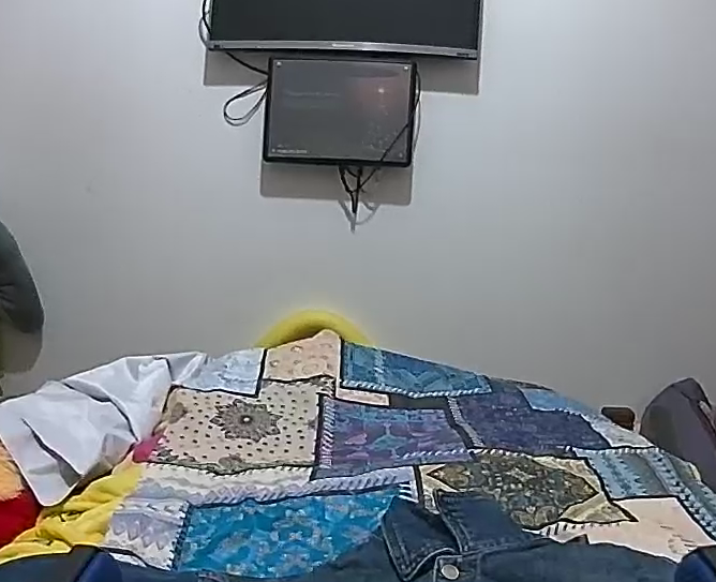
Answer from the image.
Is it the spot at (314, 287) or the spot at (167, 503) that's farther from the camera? The spot at (314, 287).
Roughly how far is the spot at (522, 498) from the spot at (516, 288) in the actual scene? 1.27 m.
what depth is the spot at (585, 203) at 1.87 m.
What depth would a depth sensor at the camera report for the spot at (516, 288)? 1.91 m.
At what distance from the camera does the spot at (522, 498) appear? 0.70 m.
